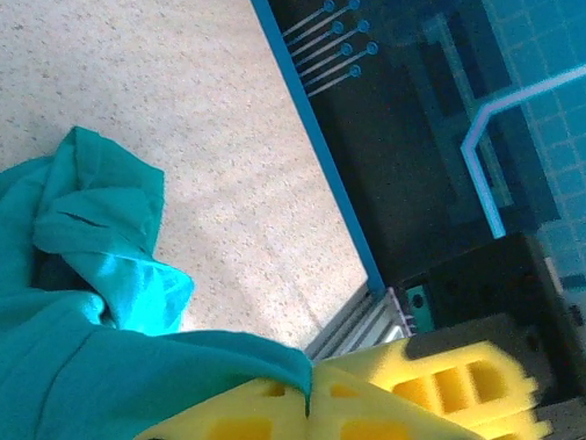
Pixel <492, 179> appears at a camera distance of 66.4 cm.
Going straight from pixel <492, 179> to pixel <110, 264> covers 55.6 cm.
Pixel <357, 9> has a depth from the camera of 69.5 cm.
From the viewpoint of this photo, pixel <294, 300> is 58.0 cm away.
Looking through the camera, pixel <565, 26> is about 56.7 cm away.
